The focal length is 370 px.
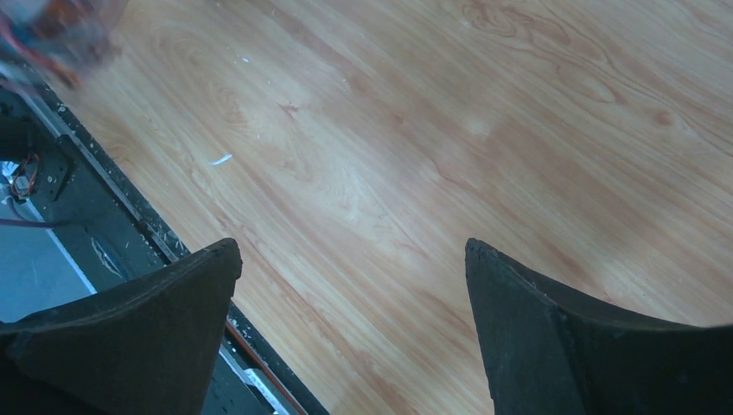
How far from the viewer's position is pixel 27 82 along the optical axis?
0.531 metres

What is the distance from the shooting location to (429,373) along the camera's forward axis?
0.318 m

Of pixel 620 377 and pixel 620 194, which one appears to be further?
pixel 620 194

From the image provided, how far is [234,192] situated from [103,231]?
224mm

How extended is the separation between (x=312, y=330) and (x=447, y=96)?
0.818 ft

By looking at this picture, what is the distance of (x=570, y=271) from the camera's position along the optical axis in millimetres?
270

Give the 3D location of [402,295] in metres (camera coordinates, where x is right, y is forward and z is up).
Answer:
(0.035, 0.323, -0.078)

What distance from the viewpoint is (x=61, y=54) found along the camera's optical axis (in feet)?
1.618

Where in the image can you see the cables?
(51, 35)

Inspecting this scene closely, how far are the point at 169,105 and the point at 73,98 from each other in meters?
0.181

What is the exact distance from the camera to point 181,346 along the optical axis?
4.04 inches

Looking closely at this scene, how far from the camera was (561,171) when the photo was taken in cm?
26.8

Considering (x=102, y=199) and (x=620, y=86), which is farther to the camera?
(x=102, y=199)

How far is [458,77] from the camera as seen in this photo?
292 millimetres

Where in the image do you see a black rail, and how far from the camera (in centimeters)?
[104,225], 47.5 centimeters

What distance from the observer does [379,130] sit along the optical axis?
1.054 ft

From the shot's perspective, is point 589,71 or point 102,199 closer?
point 589,71

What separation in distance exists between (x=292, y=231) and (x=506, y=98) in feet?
0.734

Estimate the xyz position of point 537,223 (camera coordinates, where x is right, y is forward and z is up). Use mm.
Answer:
(131, 277, -14)
